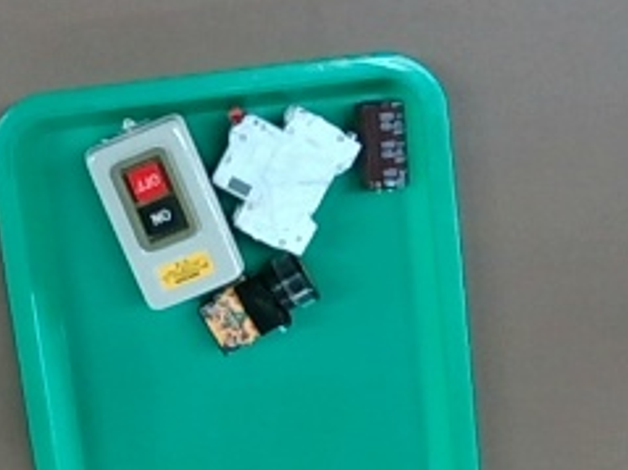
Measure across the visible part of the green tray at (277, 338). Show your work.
True size ≈ 26.2 cm
Edge pixels: (23, 369), (466, 315)
Size in pixels = sqrt((466 - 23)^2 + (369 - 315)^2) = 446 px
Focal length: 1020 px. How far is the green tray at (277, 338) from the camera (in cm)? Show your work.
Distance = focal length * true size / size in pixels = 1020 * 26.2 / 446 = 59.9 cm
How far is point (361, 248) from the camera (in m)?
0.616
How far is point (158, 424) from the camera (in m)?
0.629
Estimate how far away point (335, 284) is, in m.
0.619
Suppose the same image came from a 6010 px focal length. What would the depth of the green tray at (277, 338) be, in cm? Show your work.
Distance = focal length * true size / size in pixels = 6010 * 26.2 / 446 = 353.1 cm
